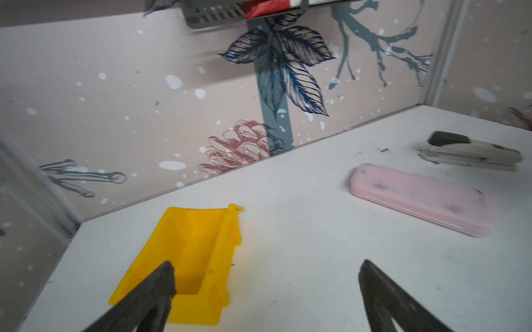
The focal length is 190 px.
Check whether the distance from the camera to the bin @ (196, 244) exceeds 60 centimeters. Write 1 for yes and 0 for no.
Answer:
0
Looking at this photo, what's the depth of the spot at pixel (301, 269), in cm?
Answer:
28.9 centimeters
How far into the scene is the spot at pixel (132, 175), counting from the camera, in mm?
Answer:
488 millimeters
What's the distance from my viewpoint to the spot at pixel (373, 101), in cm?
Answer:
66.4 centimeters
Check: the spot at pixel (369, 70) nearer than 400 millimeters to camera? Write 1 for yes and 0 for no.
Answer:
0
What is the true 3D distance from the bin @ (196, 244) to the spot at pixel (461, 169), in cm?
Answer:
57.0 centimeters
